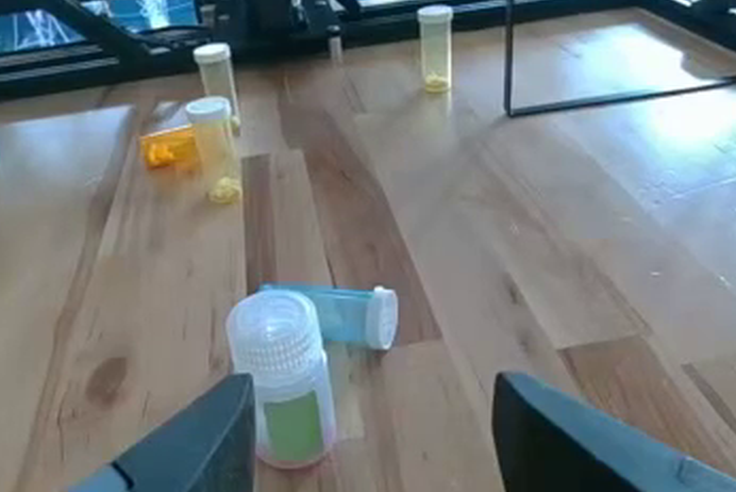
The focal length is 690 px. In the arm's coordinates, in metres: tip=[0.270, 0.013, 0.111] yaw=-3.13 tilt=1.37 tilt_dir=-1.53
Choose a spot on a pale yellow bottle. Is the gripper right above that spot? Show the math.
Pale yellow bottle: at (209, 111)
Going straight down, the gripper lands: below the image
Error right in the image ≈ -0.084 m
Error up in the image ≈ 0.317 m
Image right, in the arm's axes = (cos(yaw), sin(yaw)) = (cos(-3.13), sin(-3.13)) = (-1.000, -0.012)
Image up, in the arm's axes = (-sin(yaw), cos(yaw)) = (0.012, -1.000)
Move = error right · image right + error up · image up = -0.084 · (-1.000, -0.012) + 0.317 · (0.012, -1.000) = (0.088, -0.316) m
New position = tip + move = (0.270, 0.013) + (0.088, -0.316) = (0.358, -0.303) m
Distance to move = √(0.088² + (-0.316)²) = 0.328 m
Lined up (within 0.02 m)? 0.328 ≥ 0.02, so no
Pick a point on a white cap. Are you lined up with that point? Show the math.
White cap: at (271, 322)
Going straight down, the gripper lands: below the image
Error right in the image ≈ -0.035 m
Error up in the image ≈ 0.107 m
Image right, in the arm's axes = (cos(yaw), sin(yaw)) = (cos(-3.13), sin(-3.13)) = (-1.000, -0.012)
Image up, in the arm's axes = (-sin(yaw), cos(yaw)) = (0.012, -1.000)
Move = error right · image right + error up · image up = -0.035 · (-1.000, -0.012) + 0.107 · (0.012, -1.000) = (0.036, -0.107) m
New position = tip + move = (0.270, 0.013) + (0.036, -0.107) = (0.306, -0.094) m
Distance to move = √(0.036² + (-0.107)²) = 0.113 m
Lined up (within 0.02 m)? 0.113 ≥ 0.02, so no
